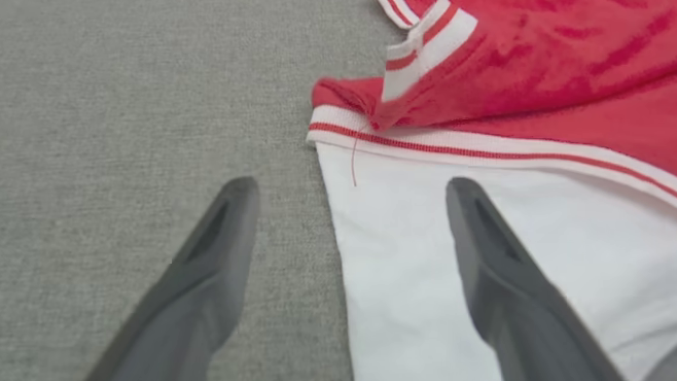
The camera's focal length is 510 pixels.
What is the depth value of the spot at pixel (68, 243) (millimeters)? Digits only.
162
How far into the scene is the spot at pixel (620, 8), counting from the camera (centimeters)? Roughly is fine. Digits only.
25
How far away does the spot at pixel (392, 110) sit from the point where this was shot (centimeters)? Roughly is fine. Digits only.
17
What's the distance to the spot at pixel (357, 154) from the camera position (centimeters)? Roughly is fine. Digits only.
18
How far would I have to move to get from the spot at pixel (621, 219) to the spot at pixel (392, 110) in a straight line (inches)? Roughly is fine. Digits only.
3
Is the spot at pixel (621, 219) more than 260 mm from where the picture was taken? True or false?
false
